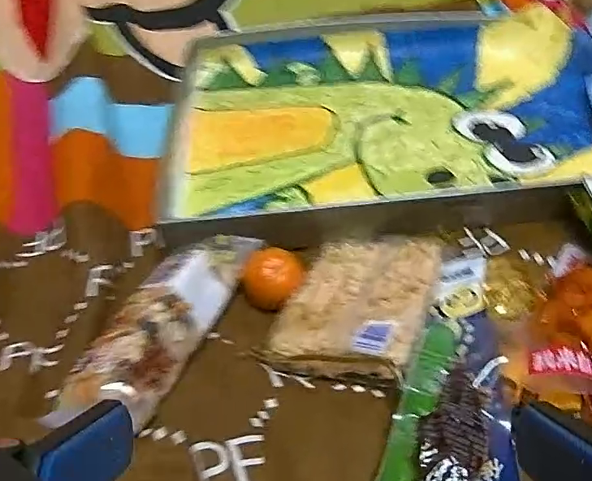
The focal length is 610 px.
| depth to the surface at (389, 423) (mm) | 249 |
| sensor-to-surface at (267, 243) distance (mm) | 355 |
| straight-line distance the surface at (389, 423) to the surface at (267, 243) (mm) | 143 |
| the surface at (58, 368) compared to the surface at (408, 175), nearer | surface at (58, 368) |
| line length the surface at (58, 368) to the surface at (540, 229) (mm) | 285 |
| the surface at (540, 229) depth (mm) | 347 |
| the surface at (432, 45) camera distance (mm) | 526 |
